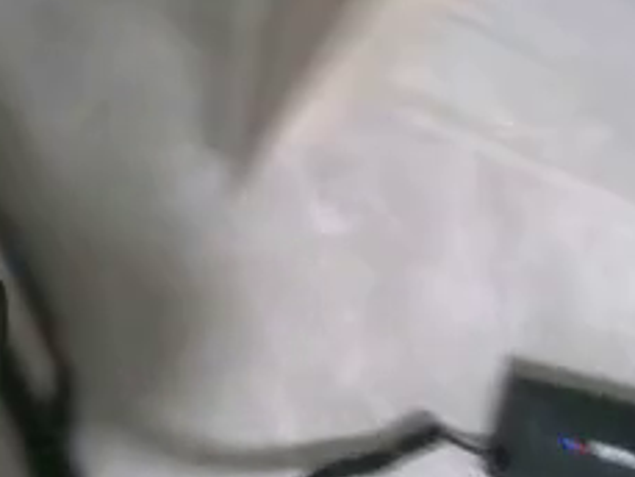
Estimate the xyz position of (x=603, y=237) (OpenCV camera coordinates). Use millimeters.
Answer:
(265, 1, 868)

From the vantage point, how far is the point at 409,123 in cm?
83.4

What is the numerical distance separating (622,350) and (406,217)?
0.246 m

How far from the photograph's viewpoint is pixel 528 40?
2.836 ft

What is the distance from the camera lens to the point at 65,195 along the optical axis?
0.767 meters

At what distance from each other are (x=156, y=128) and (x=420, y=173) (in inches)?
9.30

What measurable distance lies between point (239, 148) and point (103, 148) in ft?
0.379

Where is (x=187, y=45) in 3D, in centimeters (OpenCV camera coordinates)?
(-11.4, -16.3, 79.8)

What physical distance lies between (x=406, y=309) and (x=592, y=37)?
310 mm

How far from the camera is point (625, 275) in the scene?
871 mm

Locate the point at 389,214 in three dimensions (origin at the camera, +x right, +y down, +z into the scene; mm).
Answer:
(62, -19, 826)

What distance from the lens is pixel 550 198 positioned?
2.817 feet

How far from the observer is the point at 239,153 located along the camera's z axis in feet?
2.630

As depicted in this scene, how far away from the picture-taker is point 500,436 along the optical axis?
0.814 meters

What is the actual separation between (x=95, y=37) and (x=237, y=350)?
0.959ft

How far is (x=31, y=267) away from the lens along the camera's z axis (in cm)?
76.1

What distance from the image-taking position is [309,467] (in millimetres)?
804

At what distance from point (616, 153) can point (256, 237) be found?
1.152 ft
